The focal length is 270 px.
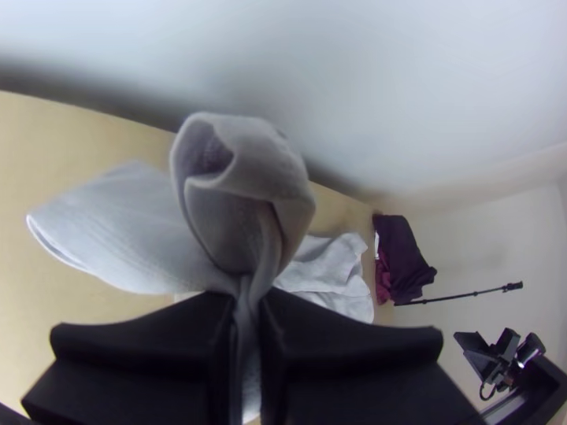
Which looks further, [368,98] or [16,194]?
[368,98]

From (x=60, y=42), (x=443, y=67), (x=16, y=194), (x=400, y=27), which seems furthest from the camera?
(x=443, y=67)

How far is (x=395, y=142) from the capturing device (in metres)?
0.656

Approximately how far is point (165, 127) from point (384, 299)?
0.702 meters

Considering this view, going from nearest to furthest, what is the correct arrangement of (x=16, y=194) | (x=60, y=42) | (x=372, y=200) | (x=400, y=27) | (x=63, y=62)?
(x=16, y=194), (x=60, y=42), (x=63, y=62), (x=400, y=27), (x=372, y=200)

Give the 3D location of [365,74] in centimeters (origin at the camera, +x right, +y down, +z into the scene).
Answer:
(14.4, -23.0, 40.2)

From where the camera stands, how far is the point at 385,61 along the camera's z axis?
0.372 m

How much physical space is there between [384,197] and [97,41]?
3.890ft

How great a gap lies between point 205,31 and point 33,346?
39.3 centimetres

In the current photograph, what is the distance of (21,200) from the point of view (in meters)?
0.151

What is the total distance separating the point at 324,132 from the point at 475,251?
1720 mm

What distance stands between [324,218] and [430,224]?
64.84 inches

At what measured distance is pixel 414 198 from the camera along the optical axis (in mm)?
1252

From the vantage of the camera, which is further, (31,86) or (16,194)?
(31,86)

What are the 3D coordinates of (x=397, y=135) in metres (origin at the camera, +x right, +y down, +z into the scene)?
(0.290, -0.190, 0.623)

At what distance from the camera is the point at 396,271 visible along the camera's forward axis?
716 millimetres

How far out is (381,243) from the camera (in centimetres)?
75.7

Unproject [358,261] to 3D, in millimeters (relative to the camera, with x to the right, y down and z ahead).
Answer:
(145, 92, 501)

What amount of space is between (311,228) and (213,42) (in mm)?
354

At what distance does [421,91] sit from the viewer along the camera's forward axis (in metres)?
0.449

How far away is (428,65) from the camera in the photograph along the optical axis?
1.236 ft

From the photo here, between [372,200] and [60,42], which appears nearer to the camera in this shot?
[60,42]

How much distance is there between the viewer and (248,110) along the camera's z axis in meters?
0.467
